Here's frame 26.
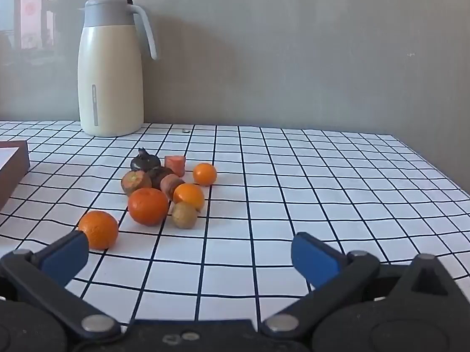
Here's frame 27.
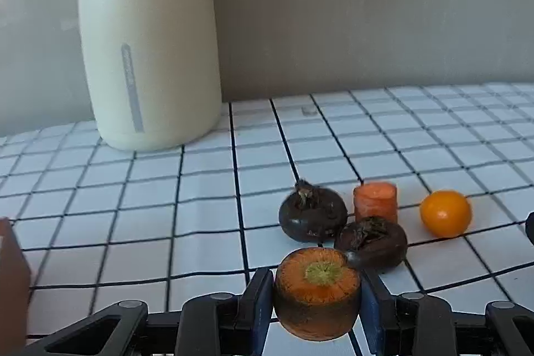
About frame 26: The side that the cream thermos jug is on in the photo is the left.
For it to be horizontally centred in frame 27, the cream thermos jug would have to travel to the right.
